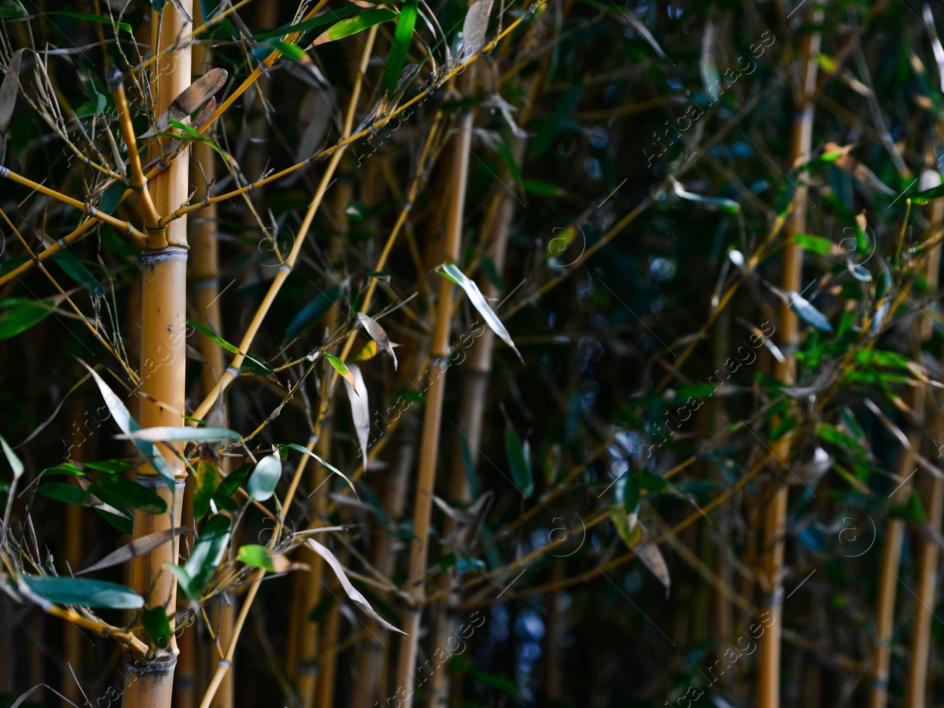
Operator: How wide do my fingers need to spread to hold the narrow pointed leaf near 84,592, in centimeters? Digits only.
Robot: 1.9
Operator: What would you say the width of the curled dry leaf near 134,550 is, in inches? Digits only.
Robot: 0.4
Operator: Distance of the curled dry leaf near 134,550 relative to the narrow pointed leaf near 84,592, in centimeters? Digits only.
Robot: 4.9
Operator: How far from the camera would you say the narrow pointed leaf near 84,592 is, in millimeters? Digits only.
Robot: 796
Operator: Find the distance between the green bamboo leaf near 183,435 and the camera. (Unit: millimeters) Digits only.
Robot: 827
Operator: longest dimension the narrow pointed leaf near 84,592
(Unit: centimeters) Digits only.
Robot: 8.8
